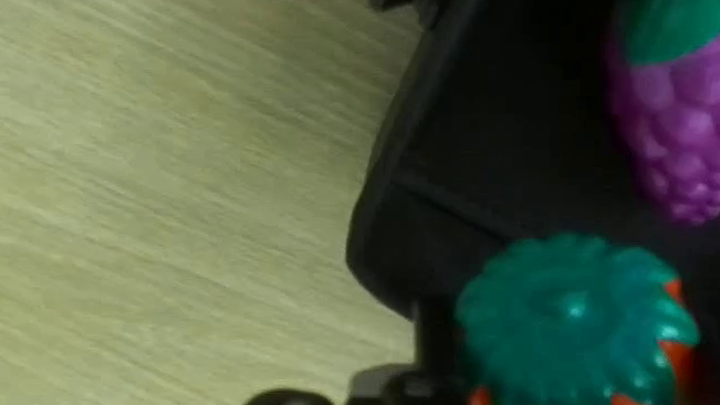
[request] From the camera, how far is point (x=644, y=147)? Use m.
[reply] 0.204
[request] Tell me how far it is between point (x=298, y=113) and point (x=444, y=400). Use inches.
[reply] 6.1
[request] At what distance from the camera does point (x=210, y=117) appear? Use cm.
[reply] 26.8
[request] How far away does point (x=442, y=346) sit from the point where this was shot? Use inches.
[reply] 5.5
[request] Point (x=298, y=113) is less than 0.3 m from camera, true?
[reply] yes
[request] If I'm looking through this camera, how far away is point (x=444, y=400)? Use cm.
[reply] 12.1
